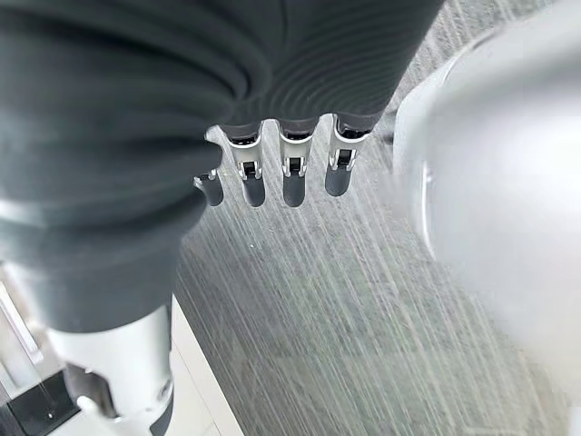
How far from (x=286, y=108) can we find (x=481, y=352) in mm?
786

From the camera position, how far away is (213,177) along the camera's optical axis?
0.139 meters

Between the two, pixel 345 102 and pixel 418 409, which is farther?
pixel 418 409

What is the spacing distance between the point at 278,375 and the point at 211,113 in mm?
1165

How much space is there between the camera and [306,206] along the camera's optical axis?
2.576ft

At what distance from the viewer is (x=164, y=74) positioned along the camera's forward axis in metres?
0.052

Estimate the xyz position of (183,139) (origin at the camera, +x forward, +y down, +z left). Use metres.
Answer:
(0.062, -0.020, 0.020)

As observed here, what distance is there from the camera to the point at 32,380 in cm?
78.1

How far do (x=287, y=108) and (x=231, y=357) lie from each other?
1275 mm

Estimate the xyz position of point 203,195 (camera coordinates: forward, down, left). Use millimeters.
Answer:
(72, -9, 18)

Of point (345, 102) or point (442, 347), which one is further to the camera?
point (442, 347)

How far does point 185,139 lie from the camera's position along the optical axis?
62mm

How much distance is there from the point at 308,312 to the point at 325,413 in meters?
0.402

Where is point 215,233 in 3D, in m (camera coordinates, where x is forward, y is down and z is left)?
(1.027, 0.006, 0.220)

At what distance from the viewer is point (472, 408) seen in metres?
0.699

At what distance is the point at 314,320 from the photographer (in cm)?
89.9

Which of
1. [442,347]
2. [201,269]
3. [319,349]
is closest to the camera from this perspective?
[442,347]

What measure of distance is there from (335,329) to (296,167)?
2.602 ft

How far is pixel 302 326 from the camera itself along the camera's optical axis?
937 millimetres

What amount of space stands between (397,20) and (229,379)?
1.425 meters

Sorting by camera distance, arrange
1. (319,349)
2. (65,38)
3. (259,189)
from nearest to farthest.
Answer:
(65,38) → (259,189) → (319,349)

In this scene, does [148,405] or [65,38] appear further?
[148,405]

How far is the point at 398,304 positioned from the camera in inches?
28.64
